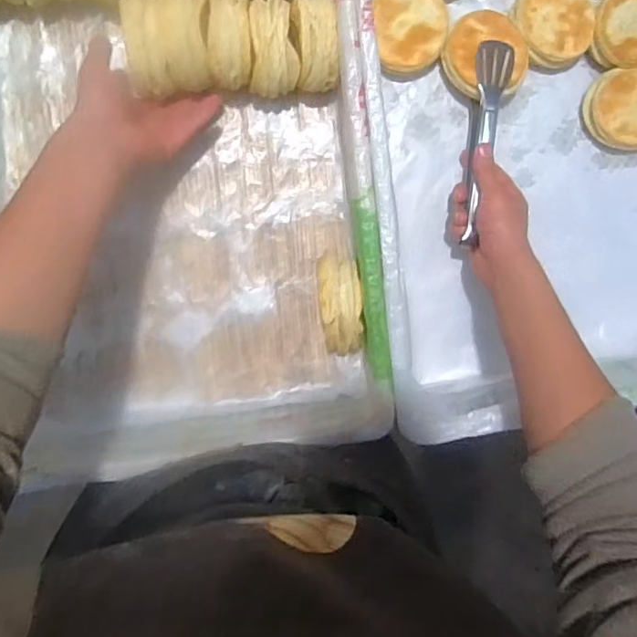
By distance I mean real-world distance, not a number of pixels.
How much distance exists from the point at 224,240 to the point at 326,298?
6.09 inches

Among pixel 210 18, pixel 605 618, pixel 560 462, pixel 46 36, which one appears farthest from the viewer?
pixel 46 36

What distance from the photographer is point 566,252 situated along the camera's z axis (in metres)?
0.693

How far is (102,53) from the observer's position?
1.750 ft

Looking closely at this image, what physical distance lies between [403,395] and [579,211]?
329mm

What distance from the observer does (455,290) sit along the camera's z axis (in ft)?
2.285

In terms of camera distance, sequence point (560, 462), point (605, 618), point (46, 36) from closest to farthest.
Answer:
point (605, 618)
point (560, 462)
point (46, 36)

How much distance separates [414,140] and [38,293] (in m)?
0.423

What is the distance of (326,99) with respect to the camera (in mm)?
635

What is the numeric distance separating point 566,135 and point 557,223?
11.1cm

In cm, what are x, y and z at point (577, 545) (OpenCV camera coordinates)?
(18.4, 15.3, 42.6)

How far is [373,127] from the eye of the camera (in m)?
0.540

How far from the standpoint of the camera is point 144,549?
0.356m

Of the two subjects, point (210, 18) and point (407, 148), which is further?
point (407, 148)

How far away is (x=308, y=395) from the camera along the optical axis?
2.280ft

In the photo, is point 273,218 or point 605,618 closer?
point 605,618

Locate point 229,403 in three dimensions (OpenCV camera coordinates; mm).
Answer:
(-95, 87, 702)

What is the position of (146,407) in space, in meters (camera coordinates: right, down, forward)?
(-0.187, 0.089, 0.705)

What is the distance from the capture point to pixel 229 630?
0.283 meters

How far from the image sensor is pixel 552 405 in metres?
0.492

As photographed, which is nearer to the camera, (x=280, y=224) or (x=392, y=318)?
(x=392, y=318)

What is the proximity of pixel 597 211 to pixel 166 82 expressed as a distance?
1.739ft

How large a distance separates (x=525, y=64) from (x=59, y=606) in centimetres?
61.2
